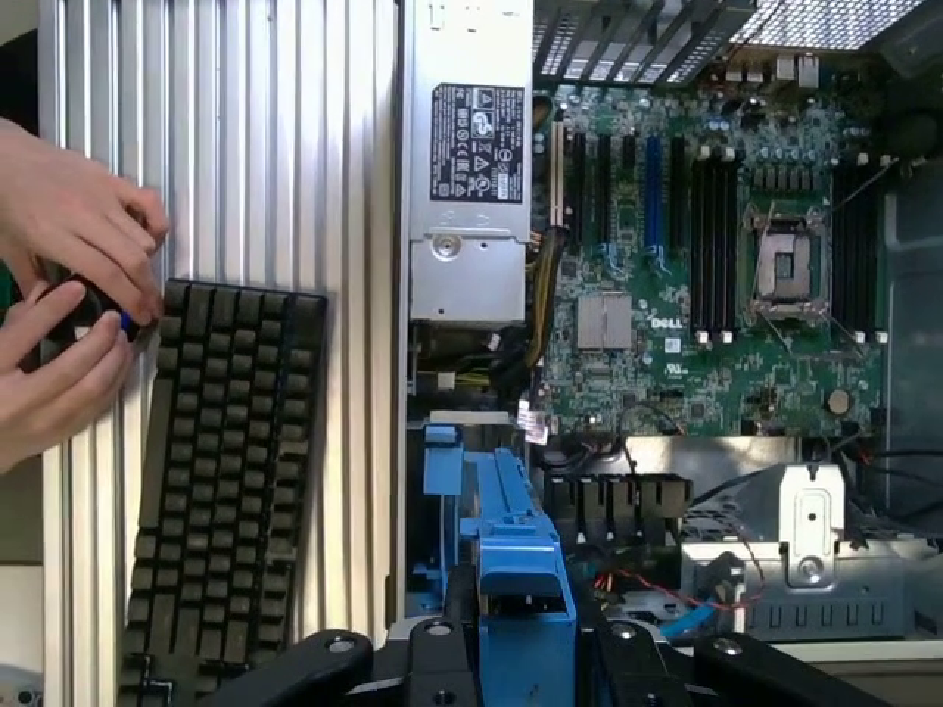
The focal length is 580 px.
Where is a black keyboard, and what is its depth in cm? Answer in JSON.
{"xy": [233, 401], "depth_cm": 44.4}
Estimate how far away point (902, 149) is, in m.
0.467
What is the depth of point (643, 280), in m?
0.474
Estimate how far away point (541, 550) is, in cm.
11.6
